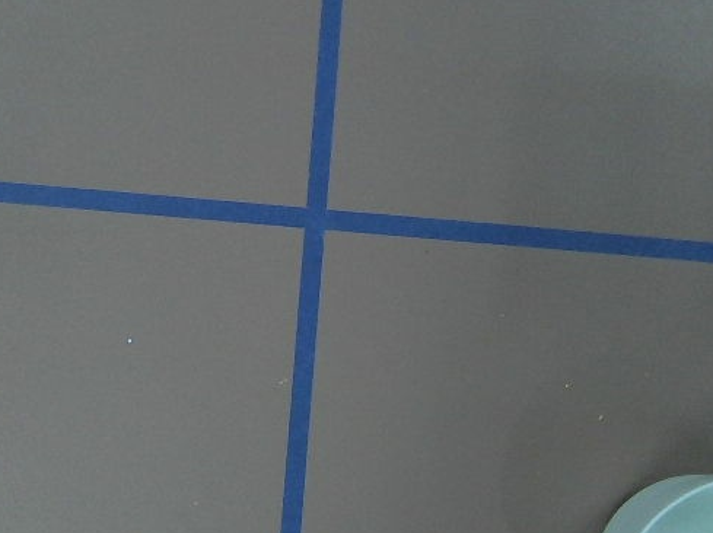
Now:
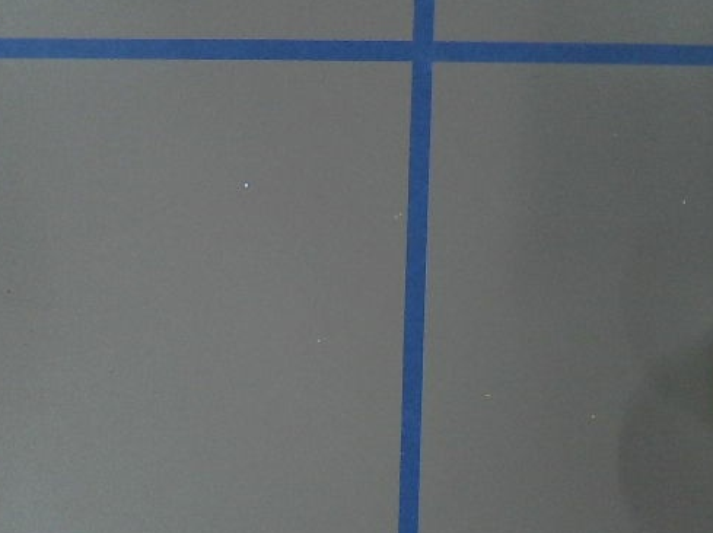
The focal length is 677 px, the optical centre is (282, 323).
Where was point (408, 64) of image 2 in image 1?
[301, 231]
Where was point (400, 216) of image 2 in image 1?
[284, 382]
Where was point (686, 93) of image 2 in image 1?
[574, 279]
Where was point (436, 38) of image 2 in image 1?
[330, 207]
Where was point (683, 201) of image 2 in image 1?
[565, 385]
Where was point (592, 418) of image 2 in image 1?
out of view
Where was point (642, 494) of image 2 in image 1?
out of view
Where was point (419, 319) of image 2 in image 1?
[298, 487]
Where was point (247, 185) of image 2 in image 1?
[130, 341]
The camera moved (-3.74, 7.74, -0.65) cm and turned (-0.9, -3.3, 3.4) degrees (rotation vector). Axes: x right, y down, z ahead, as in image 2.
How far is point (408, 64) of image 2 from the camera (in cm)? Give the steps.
Match in image 1: (301, 231)
Lens distortion: small
Corrected for the turn = (301, 231) rotated by (0.9, 3.3, -3.4) degrees = (334, 218)
Disparity in y = 218 - 64 = 154 px
Pixels from centre = 218 - 323 = -105 px
Depth = (focal length * move down - pixels from centre * move ahead) / disparity = (677 * 7.74 - (-105) * (-0.65)) / 154 = (5239.98 - 68.25) / 154 = 5171.73 / 154 = 33.6 cm
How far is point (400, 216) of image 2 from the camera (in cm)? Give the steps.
Match in image 1: (284, 382)
Lens distortion: small
Corrected for the turn = (284, 382) rotated by (0.9, 3.3, -3.4) degrees = (326, 370)
Disparity in y = 370 - 216 = 154 px
Pixels from centre = 370 - 323 = 47 px
Depth = (focal length * move down - pixels from centre * move ahead) / disparity = (677 * 7.74 - 47 * (-0.65)) / 154 = (5239.98 - (-30.55)) / 154 = 5270.53 / 154 = 34.2 cm
